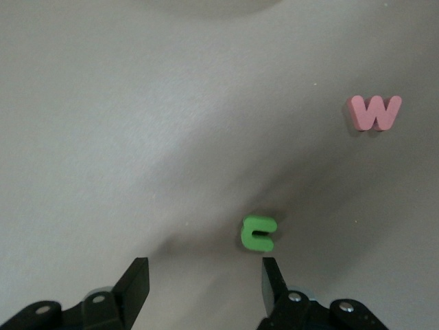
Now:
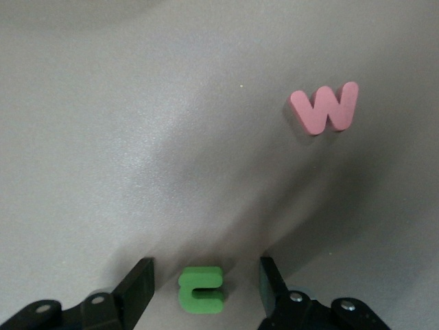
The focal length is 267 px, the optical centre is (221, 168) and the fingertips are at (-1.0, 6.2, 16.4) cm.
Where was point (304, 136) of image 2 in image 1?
[354, 130]
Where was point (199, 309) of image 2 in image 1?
[255, 246]
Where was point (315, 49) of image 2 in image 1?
[375, 65]
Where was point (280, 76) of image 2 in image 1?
[345, 82]
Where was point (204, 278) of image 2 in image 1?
[263, 223]
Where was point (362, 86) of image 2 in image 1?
[404, 100]
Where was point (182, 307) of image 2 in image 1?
[243, 243]
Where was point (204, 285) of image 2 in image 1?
[262, 229]
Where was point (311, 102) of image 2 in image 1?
[365, 105]
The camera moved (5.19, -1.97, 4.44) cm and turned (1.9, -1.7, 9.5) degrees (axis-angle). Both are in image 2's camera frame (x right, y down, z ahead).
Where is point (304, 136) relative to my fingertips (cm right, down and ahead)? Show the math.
Match in image 1: (354, 130)
Lens distortion: small
Without the rotation = (354, 130) rotated by (-1.9, 1.7, -9.5) degrees = (356, 116)
Disparity in x = 356 - 304 = 52 px
Pixels from centre = 356 - 221 = 135 px
Depth = (focal length * move right - pixels from centre * move ahead) / disparity = (267 * 5.19 - 135 * 4.44) / 52 = (1385.73 - 599.4) / 52 = 786.33 / 52 = 15.1 cm
Right of the camera = (x - centre x) * depth / focal length = (304 - 221) * 15.1 / 267 = 4.7 cm
Down from the camera = (y - centre y) * depth / focal length = (136 - 168) * 15.1 / 267 = -1.8 cm
From the fingertips = (right, down, depth) - fingertips = (4.7, -1.8, 15.1) - (-1.0, 6.2, 16.4) = (5.7, -8.0, -1.3) cm
Between the fingers? no
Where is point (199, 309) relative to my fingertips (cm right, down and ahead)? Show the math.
Match in image 1: (255, 246)
Lens distortion: small
Without the rotation = (255, 246) rotated by (-1.9, 1.7, -9.5) degrees = (277, 249)
Disparity in x = 277 - 199 = 78 px
Pixels from centre = 277 - 221 = 56 px
Depth = (focal length * move right - pixels from centre * move ahead) / disparity = (267 * 5.19 - 56 * 4.44) / 78 = (1385.73 - 248.64) / 78 = 1137.09 / 78 = 14.6 cm
Right of the camera = (x - centre x) * depth / focal length = (199 - 221) * 14.6 / 267 = -1.2 cm
Down from the camera = (y - centre y) * depth / focal length = (309 - 168) * 14.6 / 267 = 7.7 cm
From the fingertips = (right, down, depth) - fingertips = (-1.2, 7.7, 14.6) - (-1.0, 6.2, 16.4) = (-0.2, 1.5, -1.8) cm
Between the fingers? maybe
